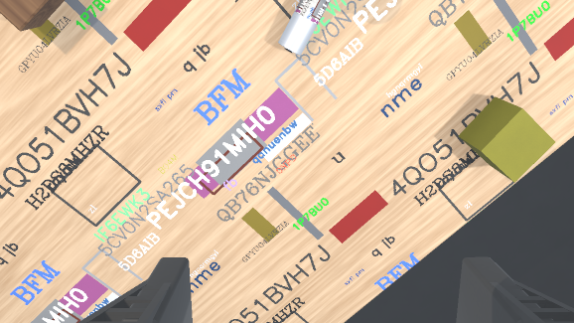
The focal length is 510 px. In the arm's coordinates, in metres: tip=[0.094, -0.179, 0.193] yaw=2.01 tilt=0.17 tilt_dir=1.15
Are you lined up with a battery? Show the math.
Battery: pixel (311, 8)
Spot straight below the gripper: (260, 94)
Offset right in the picture ~ 0.035 m
Offset up in the picture ~ 0.060 m
Picture right, in the arm's axes = (cos(yaw), sin(yaw)) = (cos(2.01), sin(2.01)) = (-0.425, 0.905)
Picture up, in the arm's axes = (-sin(yaw), cos(yaw)) = (-0.905, -0.425)
Move = offset right * picture right + offset up * picture up = 0.035 * (-0.425, 0.905) + 0.060 * (-0.905, -0.425) = (-0.069, 0.006) m
Target = tip + move = (0.094, -0.179) + (-0.069, 0.006) = (0.025, -0.173) m
Distance to move = sqrt((-0.069)**2 + 0.006**2) = 0.069 m
Lined up (within 0.02 m)? 0.069 >= 0.02, so no
